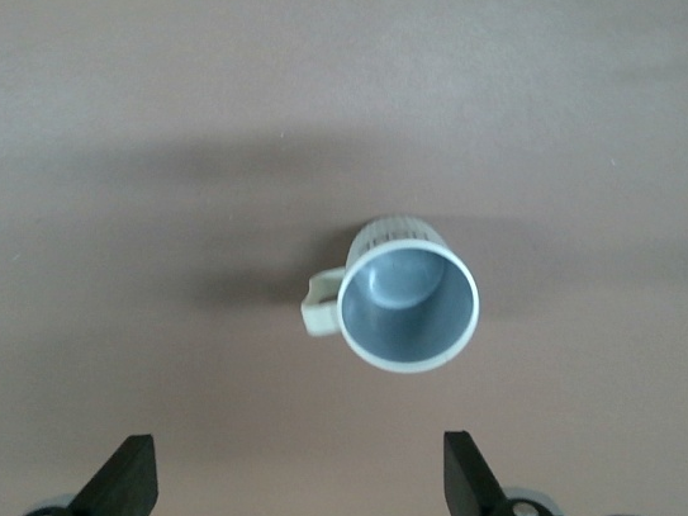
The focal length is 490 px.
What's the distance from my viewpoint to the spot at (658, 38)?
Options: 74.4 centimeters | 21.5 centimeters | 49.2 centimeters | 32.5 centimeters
32.5 centimeters
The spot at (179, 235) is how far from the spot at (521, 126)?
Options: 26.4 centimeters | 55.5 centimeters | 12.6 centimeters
26.4 centimeters
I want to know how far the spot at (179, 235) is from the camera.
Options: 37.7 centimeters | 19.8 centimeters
37.7 centimeters
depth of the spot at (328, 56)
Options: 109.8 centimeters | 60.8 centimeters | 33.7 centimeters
33.7 centimeters
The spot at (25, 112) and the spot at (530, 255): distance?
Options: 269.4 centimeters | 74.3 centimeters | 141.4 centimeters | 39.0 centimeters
39.0 centimeters
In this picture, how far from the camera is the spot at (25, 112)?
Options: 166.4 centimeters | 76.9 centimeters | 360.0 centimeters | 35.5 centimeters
35.5 centimeters
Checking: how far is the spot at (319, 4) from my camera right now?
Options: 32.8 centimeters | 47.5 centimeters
32.8 centimeters
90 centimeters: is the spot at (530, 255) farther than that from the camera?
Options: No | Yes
No
